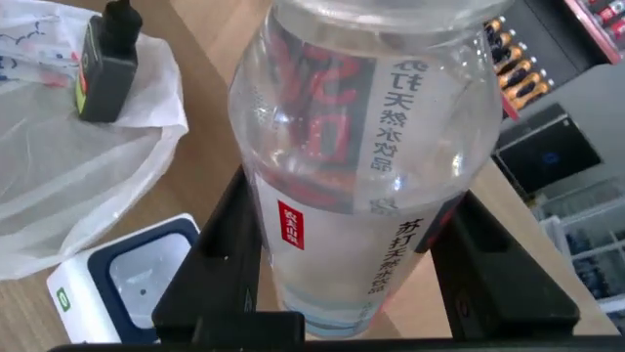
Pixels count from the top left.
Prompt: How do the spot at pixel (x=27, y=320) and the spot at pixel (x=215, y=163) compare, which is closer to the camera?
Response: the spot at pixel (x=27, y=320)

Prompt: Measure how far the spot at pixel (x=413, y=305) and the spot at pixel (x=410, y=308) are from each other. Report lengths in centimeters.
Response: approximately 0.7 centimeters

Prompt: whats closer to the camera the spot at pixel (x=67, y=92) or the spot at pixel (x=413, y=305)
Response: the spot at pixel (x=67, y=92)

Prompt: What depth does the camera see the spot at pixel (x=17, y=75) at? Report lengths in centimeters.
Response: approximately 32.6 centimeters

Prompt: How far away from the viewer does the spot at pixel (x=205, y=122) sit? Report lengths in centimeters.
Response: approximately 44.6 centimeters

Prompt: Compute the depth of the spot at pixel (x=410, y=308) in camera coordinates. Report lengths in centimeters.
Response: approximately 47.5 centimeters

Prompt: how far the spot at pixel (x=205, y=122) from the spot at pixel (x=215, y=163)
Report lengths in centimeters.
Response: approximately 6.5 centimeters

